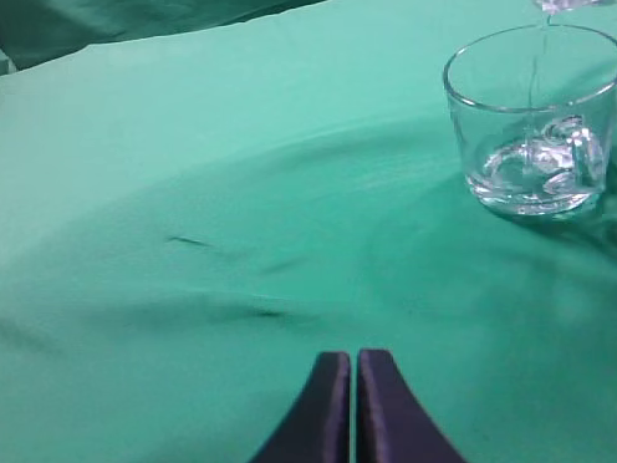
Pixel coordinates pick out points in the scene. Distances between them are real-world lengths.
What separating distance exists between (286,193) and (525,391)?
0.203 meters

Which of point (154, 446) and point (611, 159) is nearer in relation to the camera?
point (154, 446)

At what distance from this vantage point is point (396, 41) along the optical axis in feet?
1.754

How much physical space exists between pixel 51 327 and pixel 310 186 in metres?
0.173

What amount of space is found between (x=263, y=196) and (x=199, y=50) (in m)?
0.273

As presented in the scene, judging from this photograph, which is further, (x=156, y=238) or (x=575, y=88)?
(x=156, y=238)

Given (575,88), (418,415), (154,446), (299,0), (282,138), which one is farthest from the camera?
(299,0)

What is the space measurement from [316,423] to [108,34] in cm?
71.7

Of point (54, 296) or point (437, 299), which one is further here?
point (54, 296)

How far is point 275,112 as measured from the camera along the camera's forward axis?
0.487 m

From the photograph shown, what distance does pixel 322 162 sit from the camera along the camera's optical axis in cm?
41.7

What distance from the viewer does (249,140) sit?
0.463m

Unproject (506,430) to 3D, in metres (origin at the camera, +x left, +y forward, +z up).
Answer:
(-0.079, 0.241, -0.079)

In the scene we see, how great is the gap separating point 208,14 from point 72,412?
534 millimetres

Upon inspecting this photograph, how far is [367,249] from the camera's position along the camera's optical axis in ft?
1.121

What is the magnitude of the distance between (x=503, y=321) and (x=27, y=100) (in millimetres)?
510

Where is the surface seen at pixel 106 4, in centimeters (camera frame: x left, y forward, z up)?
(22.6, 70.7, 25.5)

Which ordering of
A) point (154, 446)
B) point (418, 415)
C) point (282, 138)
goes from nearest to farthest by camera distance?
point (418, 415)
point (154, 446)
point (282, 138)

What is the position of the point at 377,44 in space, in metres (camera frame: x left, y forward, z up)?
(-0.061, 0.539, 0.165)

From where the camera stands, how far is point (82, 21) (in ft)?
2.333

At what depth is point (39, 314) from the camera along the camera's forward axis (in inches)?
14.35

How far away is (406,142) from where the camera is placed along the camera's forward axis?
41.3 cm

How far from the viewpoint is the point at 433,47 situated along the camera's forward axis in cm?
51.1
